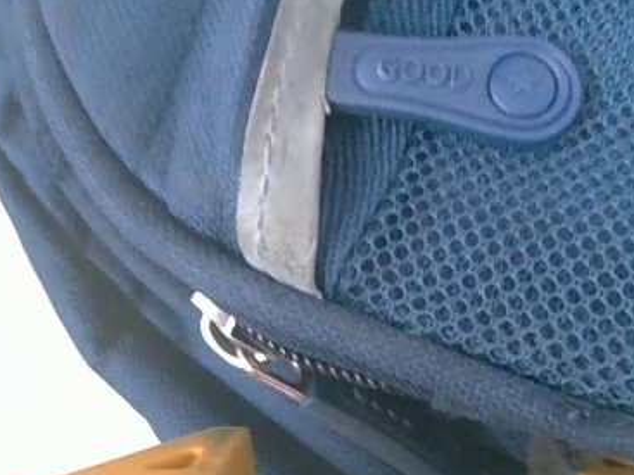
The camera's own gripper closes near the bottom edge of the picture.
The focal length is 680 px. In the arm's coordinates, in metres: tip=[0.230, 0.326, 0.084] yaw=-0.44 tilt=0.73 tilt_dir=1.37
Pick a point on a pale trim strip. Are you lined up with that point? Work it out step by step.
Pale trim strip: pixel (294, 145)
Where the gripper would land if lowered straight down: (396, 457)
Error right in the picture ≈ -0.007 m
Error up in the picture ≈ 0.039 m
Picture right, in the arm's axes = (cos(yaw), sin(yaw)) = (cos(-0.44), sin(-0.44)) = (0.905, -0.426)
Picture up, in the arm's axes = (-sin(yaw), cos(yaw)) = (0.426, 0.905)
Move = error right × picture right + error up × picture up = -0.007 × (0.905, -0.426) + 0.039 × (0.426, 0.905) = (0.010, 0.038) m
Goal = tip + move = (0.230, 0.326) + (0.010, 0.038) = (0.240, 0.364) m
Distance to move = √(0.010² + 0.038²) = 0.039 m
Lined up (within 0.02 m)? 0.039 ≥ 0.02, so no
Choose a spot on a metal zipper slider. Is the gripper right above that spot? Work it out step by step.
Metal zipper slider: pixel (227, 341)
Where the gripper would land if lowered straight down: (396, 457)
Error right in the picture ≈ -0.018 m
Error up in the picture ≈ 0.016 m
Picture right, in the arm's axes = (cos(yaw), sin(yaw)) = (cos(-0.44), sin(-0.44)) = (0.905, -0.426)
Picture up, in the arm's axes = (-sin(yaw), cos(yaw)) = (0.426, 0.905)
Move = error right × picture right + error up × picture up = -0.018 × (0.905, -0.426) + 0.016 × (0.426, 0.905) = (-0.009, 0.022) m
Goal = tip + move = (0.230, 0.326) + (-0.009, 0.022) = (0.221, 0.348) m
Distance to move = √((-0.009)² + 0.022²) = 0.024 m
Lined up (within 0.02 m)? 0.024 ≥ 0.02, so no
